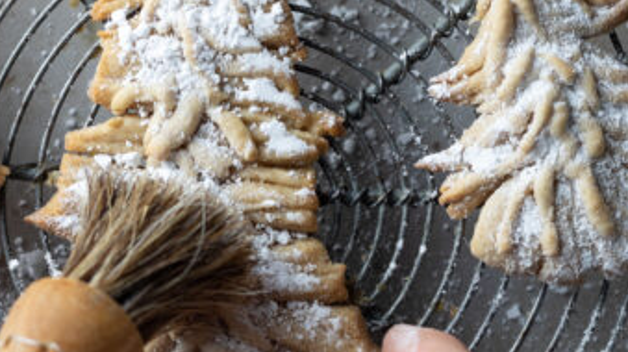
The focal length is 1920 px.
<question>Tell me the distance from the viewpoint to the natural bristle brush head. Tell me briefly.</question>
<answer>About 372 millimetres from the camera.</answer>
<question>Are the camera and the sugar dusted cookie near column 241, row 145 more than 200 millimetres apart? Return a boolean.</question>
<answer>true</answer>
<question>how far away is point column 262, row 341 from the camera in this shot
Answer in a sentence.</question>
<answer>That's 398 millimetres.</answer>
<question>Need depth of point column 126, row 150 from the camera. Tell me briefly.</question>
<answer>Approximately 399 millimetres.</answer>
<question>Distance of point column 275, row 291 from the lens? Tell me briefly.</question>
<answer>About 396 millimetres.</answer>
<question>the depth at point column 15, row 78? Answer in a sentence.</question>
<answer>It's 449 millimetres away.</answer>
